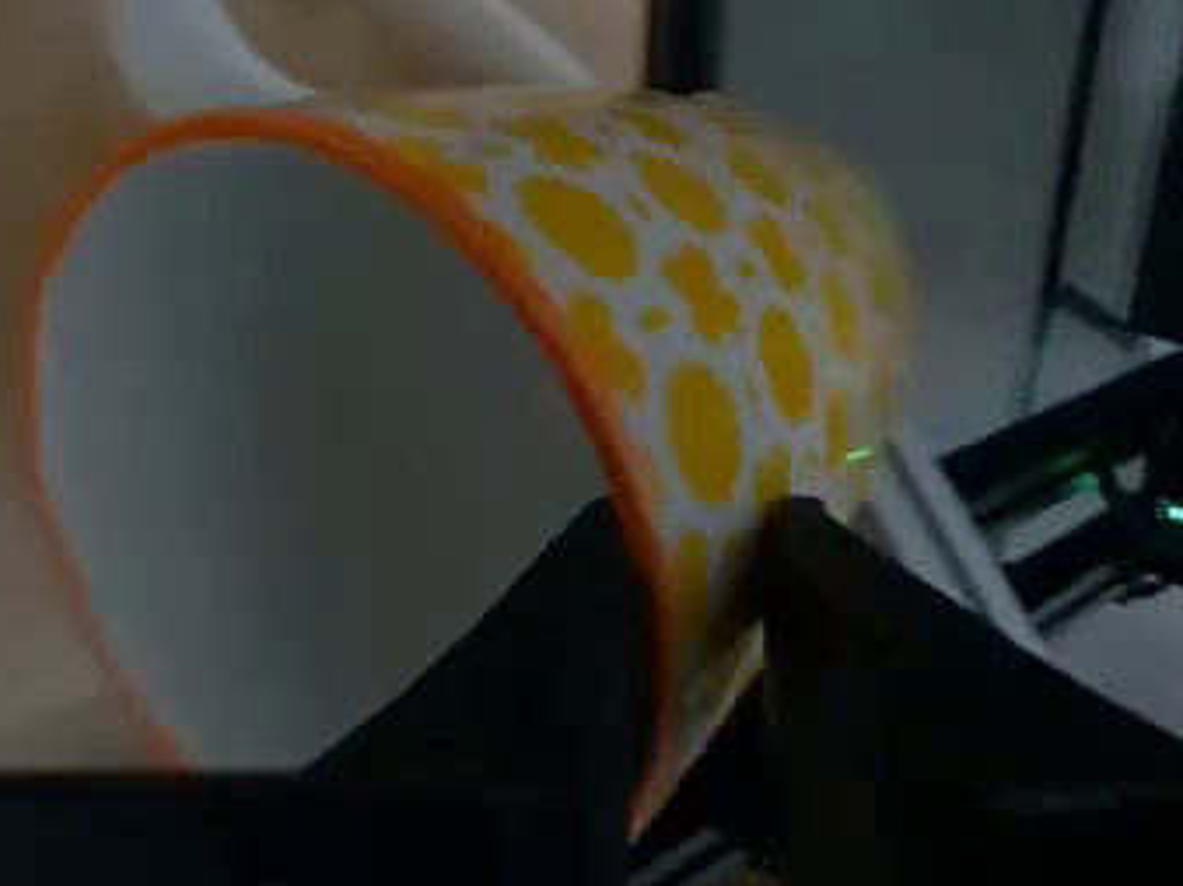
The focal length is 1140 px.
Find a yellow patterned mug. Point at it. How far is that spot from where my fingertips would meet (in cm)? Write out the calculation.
Where the fingertips would meet: pixel (708, 556), depth ≈ 11.0 cm
Yellow patterned mug: pixel (575, 271), depth ≈ 9.3 cm
Forward = object depth - fingertip depth = 9.3 - 11.0 = -1.7 cm
Right of the fingertips ≈ -1.2 cm
Down from the fingertips ≈ -2.6 cm
Straight-line distance = √(forward² + right² + down²) = √((-1.7)² + (-1.2)² + (-2.6)²) = 3.3 cm
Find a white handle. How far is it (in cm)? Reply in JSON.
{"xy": [194, 68], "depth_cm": 13.9}
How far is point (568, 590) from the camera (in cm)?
8.3
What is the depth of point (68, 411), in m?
0.14
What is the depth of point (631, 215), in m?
0.10
